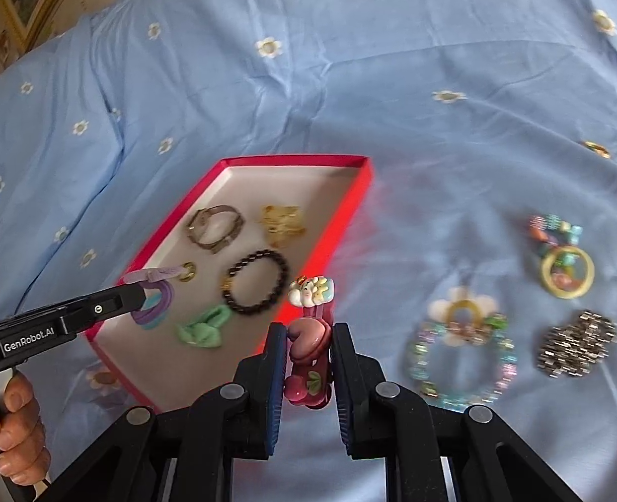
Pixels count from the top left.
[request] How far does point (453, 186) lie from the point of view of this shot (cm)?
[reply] 25.3 centimeters
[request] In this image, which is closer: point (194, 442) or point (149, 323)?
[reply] point (194, 442)
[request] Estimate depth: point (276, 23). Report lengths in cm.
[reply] 45.4 centimeters
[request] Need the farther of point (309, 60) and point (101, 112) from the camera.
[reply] point (101, 112)
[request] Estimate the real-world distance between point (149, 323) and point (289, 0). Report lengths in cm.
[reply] 56.4 centimeters
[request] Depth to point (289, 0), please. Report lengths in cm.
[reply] 42.7 centimeters
